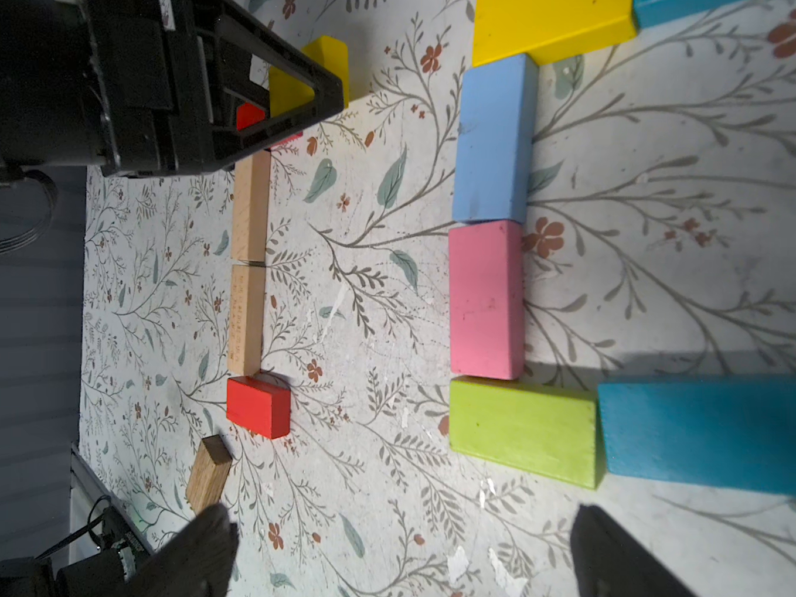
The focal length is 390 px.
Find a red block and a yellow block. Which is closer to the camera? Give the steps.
Red block: pixel (257, 400), depth ~ 27.4 cm
Yellow block: pixel (558, 12), depth ~ 14.7 cm
Comparison: 14.7 < 27.4
Closer to the camera: yellow block
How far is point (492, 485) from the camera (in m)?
0.180
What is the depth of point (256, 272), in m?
0.288
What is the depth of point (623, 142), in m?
0.146
